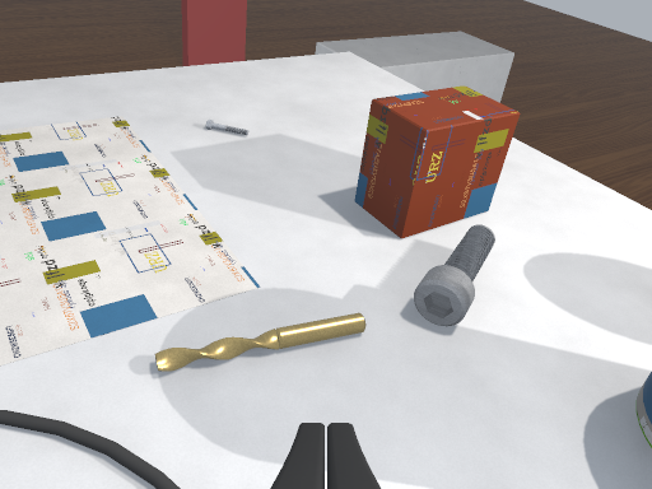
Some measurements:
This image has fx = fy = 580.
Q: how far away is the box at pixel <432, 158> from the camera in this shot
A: Approx. 29.8 centimeters
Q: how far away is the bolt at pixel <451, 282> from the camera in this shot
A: Approx. 25.3 centimeters
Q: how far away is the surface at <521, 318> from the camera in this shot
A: Approx. 27.7 centimeters
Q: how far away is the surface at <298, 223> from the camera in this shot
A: Approx. 32.3 centimeters
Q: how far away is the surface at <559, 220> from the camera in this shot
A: Approx. 36.0 centimeters
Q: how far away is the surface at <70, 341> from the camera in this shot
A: Approx. 23.1 centimeters
